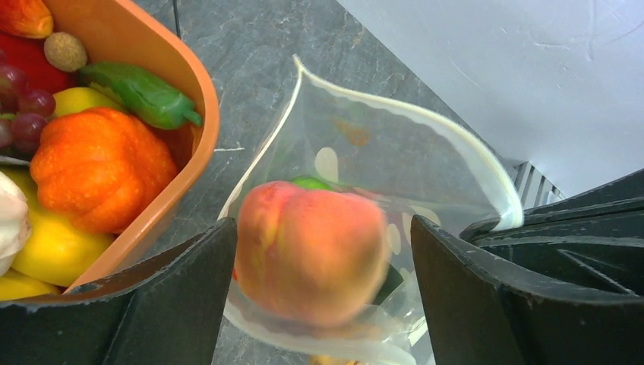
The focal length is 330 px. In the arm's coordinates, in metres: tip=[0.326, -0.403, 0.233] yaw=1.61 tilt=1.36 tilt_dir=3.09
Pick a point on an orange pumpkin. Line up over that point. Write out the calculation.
Orange pumpkin: at (103, 167)
Where the gripper would land: (240, 291)
Gap right in the picture ~ -0.107 m
Gap up in the picture ~ 0.042 m
Picture right, in the arm's axes = (cos(yaw), sin(yaw)) = (cos(1.61), sin(1.61)) = (-0.039, 0.999)
Picture up, in the arm's axes = (-sin(yaw), cos(yaw)) = (-0.999, -0.039)
Move = gap right * picture right + gap up * picture up = -0.107 * (-0.039, 0.999) + 0.042 * (-0.999, -0.039) = (-0.038, -0.109) m
Target = tip + move = (0.326, -0.403) + (-0.038, -0.109) = (0.288, -0.512) m
Length of the move = sqrt((-0.038)**2 + (-0.109)**2) = 0.115 m
Lined up before the move (within 0.02 m)? 0.115 >= 0.02, so no
